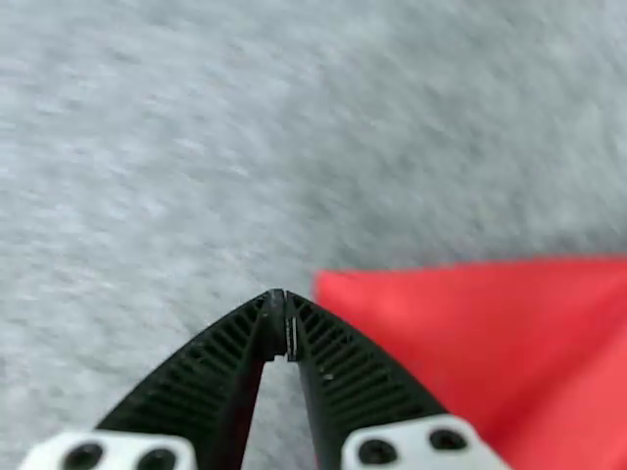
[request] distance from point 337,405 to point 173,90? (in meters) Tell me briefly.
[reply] I get 0.106 m.
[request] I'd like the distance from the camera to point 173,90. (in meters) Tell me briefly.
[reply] It's roughly 0.141 m from the lens.
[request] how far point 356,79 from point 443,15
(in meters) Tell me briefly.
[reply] Estimated: 0.035 m.
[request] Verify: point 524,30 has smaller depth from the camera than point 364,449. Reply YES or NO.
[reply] NO
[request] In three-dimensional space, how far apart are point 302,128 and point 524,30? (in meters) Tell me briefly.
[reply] Approximately 0.080 m.
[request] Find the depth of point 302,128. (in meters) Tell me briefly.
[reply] It's about 0.145 m away.
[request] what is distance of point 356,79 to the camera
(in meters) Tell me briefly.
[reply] Looks like 0.145 m.
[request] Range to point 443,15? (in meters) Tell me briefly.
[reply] I'd estimate 0.144 m.
